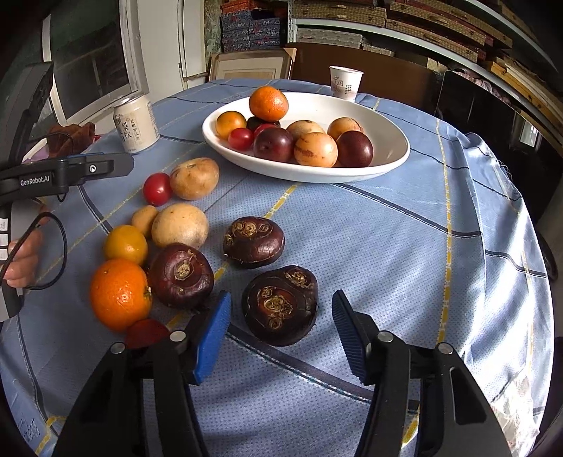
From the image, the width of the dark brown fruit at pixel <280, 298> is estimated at 0.04 meters.
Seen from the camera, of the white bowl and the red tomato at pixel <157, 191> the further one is the white bowl.
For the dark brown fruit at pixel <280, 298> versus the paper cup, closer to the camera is the dark brown fruit.
